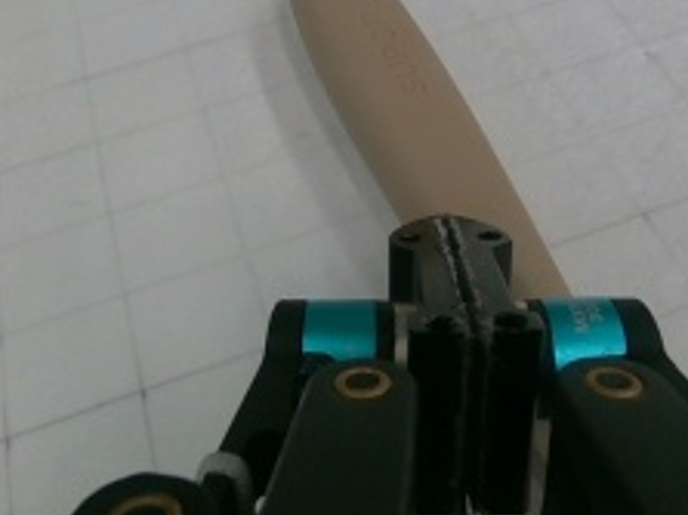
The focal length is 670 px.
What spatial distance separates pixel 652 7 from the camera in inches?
5.88

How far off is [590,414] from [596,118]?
0.302ft

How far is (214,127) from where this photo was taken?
14.5cm

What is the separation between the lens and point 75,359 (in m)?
0.122

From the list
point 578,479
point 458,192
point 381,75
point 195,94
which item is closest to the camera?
point 578,479

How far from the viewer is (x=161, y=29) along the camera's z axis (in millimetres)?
163

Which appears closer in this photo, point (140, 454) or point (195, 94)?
point (140, 454)

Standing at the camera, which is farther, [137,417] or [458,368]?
[137,417]

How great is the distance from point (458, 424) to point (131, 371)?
0.224 ft

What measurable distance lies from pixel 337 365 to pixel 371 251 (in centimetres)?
6.0

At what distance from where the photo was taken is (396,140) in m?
0.116

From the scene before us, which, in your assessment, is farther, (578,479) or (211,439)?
(211,439)

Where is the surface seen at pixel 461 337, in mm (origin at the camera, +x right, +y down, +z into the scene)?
(12, 8, 70)

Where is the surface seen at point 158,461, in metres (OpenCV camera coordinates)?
(-0.030, 0.033, 0.111)

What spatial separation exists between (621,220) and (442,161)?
0.039 meters

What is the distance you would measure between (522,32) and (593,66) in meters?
0.018

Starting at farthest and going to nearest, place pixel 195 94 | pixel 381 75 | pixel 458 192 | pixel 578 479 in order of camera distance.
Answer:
pixel 195 94 > pixel 381 75 > pixel 458 192 > pixel 578 479

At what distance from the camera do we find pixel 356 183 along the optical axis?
0.134 m

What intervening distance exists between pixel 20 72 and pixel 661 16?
14.9cm

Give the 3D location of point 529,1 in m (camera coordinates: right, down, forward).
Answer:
(0.043, -0.060, 0.154)

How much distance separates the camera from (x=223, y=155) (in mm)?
141

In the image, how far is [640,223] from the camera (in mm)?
122

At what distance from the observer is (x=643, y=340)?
0.071m
